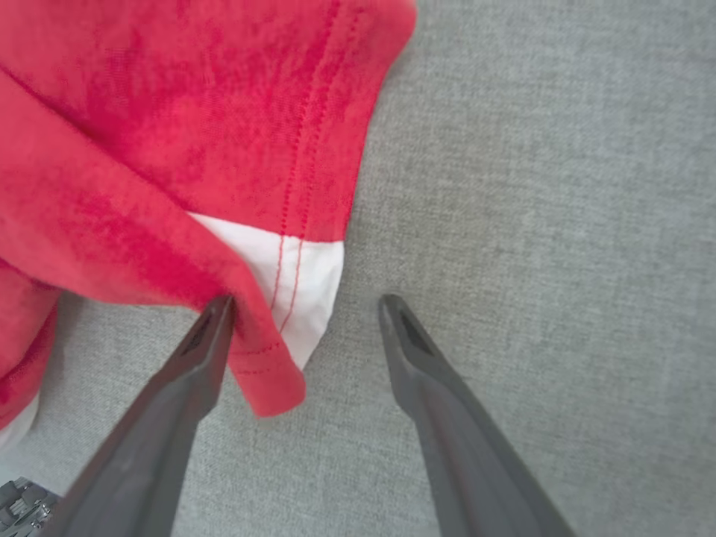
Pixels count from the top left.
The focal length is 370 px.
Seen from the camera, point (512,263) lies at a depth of 0.099 meters.
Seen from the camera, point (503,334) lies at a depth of 0.100 meters.
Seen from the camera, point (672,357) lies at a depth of 0.094 meters.
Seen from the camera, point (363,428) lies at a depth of 0.107 meters.
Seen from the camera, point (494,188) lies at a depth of 0.099 meters.
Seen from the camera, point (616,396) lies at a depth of 0.097 meters.
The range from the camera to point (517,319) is 0.099 meters.
